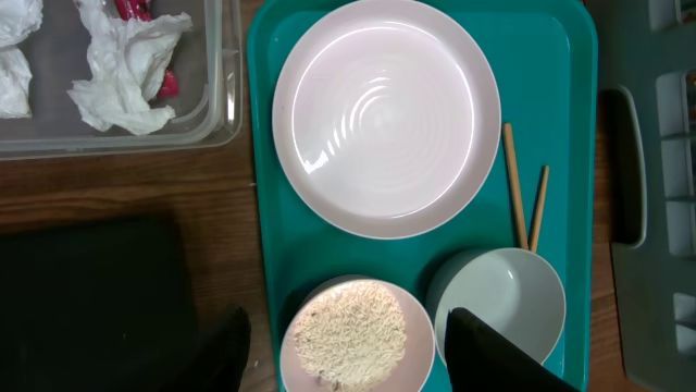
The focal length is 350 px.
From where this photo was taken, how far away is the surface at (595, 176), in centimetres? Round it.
about 35 cm
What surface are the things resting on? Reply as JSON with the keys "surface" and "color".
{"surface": "wooden surface", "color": "brown"}
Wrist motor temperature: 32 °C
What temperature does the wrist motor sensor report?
32 °C
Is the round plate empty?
Yes, it's empty.
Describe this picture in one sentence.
A teal tray holds an empty pale plate, a bowl of white rice-like grains, an empty bowl and two thin sticks, with a clear plastic container and a grey-green basket nearby.
